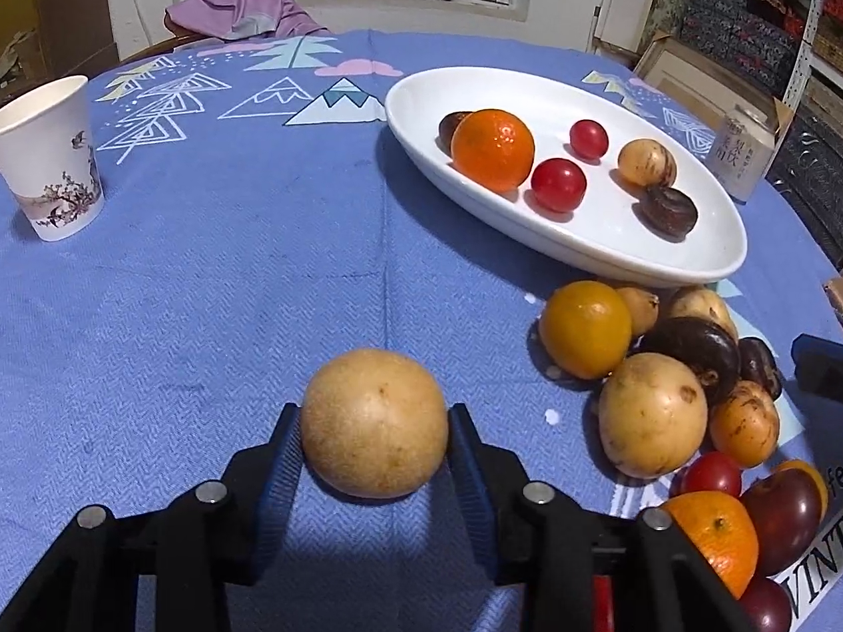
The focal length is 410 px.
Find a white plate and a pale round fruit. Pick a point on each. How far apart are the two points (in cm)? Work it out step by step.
White plate: at (588, 243), depth: about 14.6 cm
Pale round fruit: at (373, 409), depth: about 10.4 cm
Offset across the image: about 10.0 cm
Depth offset = 14.6 - 10.4 = 4.2 cm
Straight-line distance = sqrt(offset across the image^2 + depth offset^2) = sqrt(10.0^2 + 4.2^2) = 10.8 cm
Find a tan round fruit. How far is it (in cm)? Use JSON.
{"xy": [651, 409], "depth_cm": 10.9}
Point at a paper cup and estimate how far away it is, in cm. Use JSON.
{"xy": [66, 183], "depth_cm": 17.3}
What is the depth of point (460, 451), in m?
0.101
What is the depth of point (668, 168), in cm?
20.8
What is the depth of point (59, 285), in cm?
16.8
